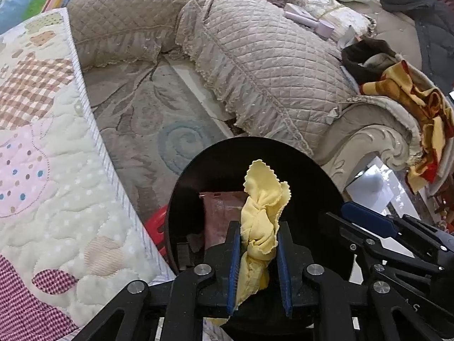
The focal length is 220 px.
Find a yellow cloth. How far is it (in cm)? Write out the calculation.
Pixel: (269, 196)
Opposite edges: (257, 291), (269, 167)
Size in pixels = sqrt((269 - 257)^2 + (291 - 167)^2) = 125 px
True size ≈ 7.0 cm
Depth = focal length * true size / size in pixels = 220 * 7.0 / 125 = 12.3 cm
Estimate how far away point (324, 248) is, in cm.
26.1
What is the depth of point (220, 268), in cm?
8.0
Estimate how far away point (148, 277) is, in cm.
12.2
